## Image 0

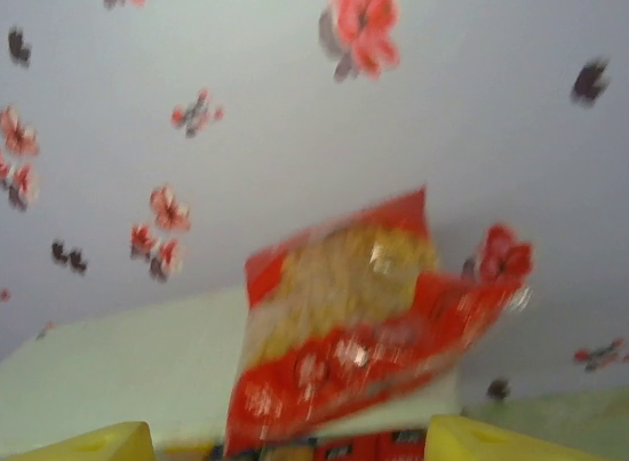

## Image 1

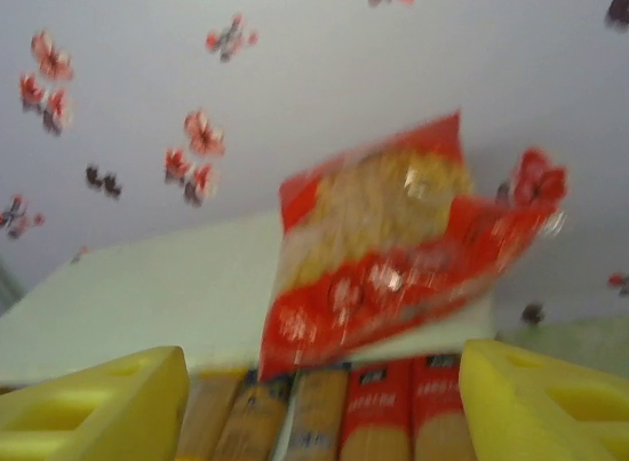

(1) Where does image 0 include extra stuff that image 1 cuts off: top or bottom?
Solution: top
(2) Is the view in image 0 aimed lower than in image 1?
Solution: no
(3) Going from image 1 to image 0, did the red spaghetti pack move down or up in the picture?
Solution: down
